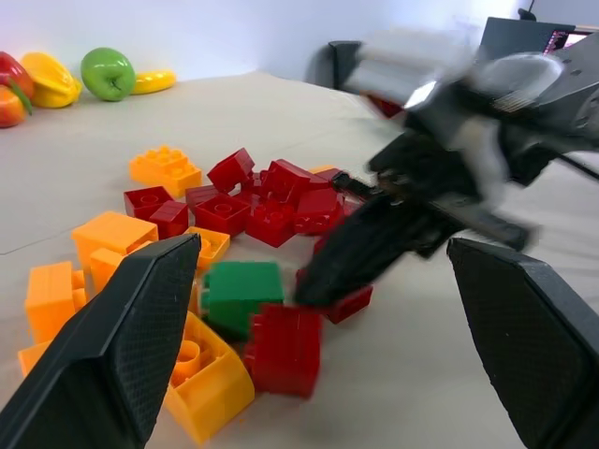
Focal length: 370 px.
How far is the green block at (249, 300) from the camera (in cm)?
18.7
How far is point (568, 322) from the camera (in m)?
0.062
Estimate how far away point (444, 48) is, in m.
0.130
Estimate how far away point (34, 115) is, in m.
0.517
